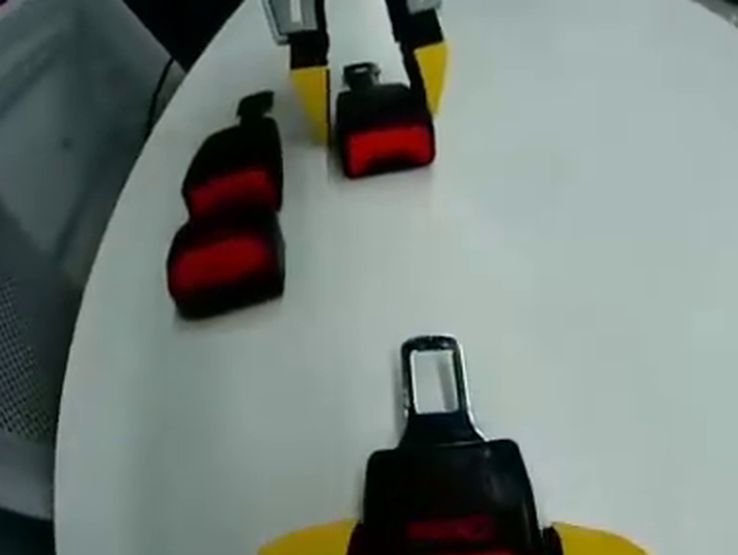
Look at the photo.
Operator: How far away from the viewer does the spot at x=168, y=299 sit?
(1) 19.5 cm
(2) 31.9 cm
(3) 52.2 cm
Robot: 1
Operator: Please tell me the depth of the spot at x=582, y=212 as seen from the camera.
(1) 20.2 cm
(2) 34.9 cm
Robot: 1
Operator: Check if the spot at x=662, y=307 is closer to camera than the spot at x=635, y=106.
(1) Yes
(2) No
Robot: 1
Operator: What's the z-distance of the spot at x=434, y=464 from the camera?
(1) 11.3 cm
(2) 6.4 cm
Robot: 1
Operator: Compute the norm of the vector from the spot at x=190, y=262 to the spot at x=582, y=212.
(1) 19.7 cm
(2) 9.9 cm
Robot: 1
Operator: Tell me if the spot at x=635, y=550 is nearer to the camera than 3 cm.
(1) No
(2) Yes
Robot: 1
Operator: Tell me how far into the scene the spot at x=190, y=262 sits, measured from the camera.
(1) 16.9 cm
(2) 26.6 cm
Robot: 1
